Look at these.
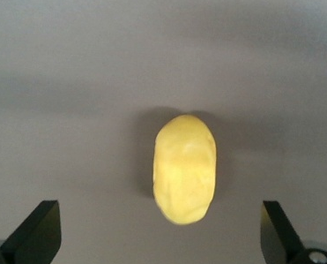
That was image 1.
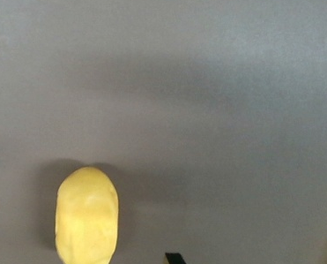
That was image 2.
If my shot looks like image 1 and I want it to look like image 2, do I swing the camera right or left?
right
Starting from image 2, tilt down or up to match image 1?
down
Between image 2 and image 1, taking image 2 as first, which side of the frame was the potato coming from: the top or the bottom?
the bottom
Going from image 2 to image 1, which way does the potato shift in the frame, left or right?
right
